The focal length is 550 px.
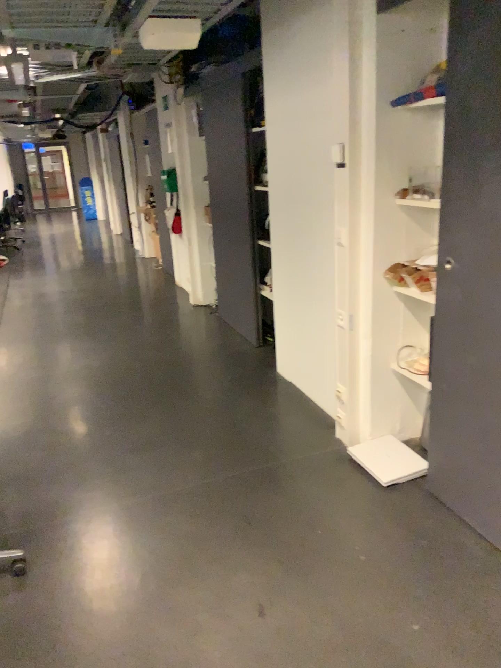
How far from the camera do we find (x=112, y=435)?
3.17 meters

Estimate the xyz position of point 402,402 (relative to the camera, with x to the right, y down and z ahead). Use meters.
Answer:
(0.78, 0.39, 2.85)

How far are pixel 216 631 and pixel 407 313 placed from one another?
1668 mm

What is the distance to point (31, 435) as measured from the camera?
3.22 meters

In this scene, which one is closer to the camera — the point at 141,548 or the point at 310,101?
the point at 141,548

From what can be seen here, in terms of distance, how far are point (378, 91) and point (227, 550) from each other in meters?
2.02

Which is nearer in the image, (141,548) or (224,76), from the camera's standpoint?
(141,548)

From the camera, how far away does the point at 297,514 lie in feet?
7.87

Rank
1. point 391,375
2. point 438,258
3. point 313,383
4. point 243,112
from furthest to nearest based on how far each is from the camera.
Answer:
1. point 243,112
2. point 313,383
3. point 391,375
4. point 438,258

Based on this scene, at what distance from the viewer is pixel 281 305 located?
358 cm

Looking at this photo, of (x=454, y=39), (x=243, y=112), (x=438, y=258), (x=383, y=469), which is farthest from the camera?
(x=243, y=112)

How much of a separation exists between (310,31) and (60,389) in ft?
8.96

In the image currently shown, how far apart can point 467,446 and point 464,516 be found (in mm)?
311

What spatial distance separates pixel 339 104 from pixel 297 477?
1738 millimetres

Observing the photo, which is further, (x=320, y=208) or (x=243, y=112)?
(x=243, y=112)

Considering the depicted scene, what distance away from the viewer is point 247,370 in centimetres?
400

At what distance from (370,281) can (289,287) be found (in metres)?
0.89

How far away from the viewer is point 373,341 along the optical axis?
272cm

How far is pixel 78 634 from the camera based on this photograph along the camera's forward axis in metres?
1.86

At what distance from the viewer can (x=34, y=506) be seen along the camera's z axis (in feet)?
8.40

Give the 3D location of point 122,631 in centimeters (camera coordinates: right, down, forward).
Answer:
(-43, 103, 187)

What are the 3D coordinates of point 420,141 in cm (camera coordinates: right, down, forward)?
(78, -84, 251)

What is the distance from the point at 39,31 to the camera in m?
2.79
